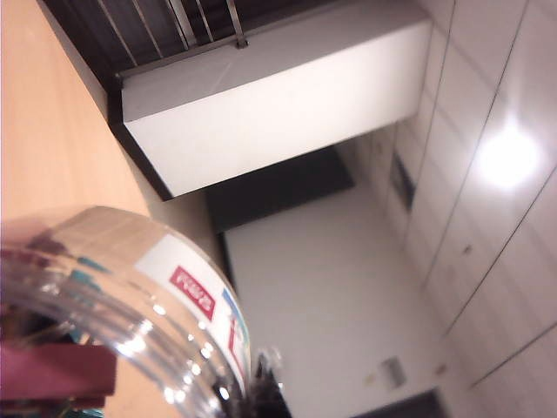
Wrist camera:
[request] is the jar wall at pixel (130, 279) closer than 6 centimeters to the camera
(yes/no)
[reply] no
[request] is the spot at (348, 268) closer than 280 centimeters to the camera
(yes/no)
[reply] no
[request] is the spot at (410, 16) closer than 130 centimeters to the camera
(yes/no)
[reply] no
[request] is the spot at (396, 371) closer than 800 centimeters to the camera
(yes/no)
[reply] yes
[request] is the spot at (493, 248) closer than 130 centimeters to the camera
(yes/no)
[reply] no
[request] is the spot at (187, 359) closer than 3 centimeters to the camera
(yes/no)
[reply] no
